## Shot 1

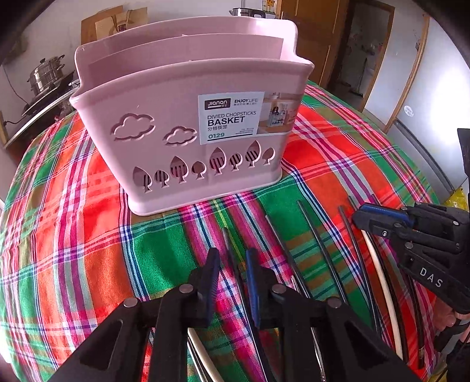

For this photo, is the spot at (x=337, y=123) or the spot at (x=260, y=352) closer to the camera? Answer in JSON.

{"answer": "spot at (x=260, y=352)"}

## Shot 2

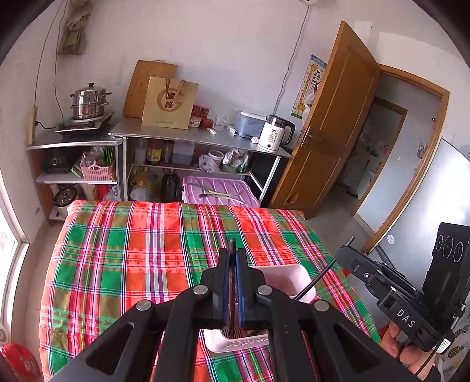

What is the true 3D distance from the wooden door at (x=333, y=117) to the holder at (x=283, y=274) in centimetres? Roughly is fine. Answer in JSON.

{"answer_cm": 140}

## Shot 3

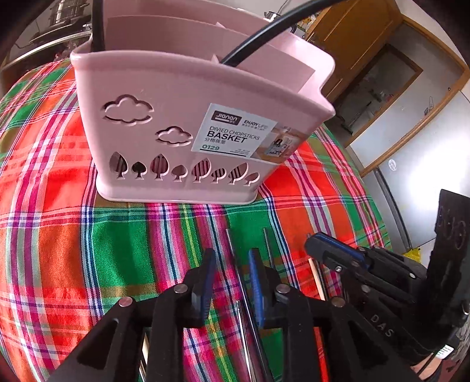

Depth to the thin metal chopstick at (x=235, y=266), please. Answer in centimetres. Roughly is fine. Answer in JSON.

{"answer_cm": 13}

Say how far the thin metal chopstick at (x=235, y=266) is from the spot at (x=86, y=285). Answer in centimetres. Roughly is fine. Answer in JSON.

{"answer_cm": 11}

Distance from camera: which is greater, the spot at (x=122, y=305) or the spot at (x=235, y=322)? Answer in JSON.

{"answer": "spot at (x=235, y=322)"}

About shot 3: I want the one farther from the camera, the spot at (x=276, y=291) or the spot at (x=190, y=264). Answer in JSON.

{"answer": "spot at (x=190, y=264)"}

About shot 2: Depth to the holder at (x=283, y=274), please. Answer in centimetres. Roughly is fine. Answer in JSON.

{"answer_cm": 27}

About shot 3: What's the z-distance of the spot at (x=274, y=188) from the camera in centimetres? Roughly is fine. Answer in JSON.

{"answer_cm": 19}

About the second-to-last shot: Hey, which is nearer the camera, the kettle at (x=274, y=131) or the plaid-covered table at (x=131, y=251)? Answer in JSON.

{"answer": "plaid-covered table"}

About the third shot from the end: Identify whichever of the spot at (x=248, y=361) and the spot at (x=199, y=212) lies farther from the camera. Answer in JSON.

{"answer": "spot at (x=199, y=212)"}

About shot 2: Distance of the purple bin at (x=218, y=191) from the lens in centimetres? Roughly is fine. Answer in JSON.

{"answer_cm": 135}

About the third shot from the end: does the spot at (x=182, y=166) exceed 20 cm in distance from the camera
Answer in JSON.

{"answer": false}

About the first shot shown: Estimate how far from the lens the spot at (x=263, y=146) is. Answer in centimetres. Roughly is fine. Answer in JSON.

{"answer_cm": 13}

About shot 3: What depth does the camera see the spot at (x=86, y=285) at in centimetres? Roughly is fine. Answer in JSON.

{"answer_cm": 8}

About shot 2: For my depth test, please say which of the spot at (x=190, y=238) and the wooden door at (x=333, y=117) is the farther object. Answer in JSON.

{"answer": "wooden door at (x=333, y=117)"}

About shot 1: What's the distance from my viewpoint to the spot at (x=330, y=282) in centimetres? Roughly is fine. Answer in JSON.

{"answer_cm": 11}

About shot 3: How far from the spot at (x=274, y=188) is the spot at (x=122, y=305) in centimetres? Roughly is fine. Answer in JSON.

{"answer_cm": 17}

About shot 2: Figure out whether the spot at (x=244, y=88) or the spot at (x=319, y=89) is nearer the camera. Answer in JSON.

{"answer": "spot at (x=319, y=89)"}

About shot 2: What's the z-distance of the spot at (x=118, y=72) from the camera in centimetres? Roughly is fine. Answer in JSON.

{"answer_cm": 92}

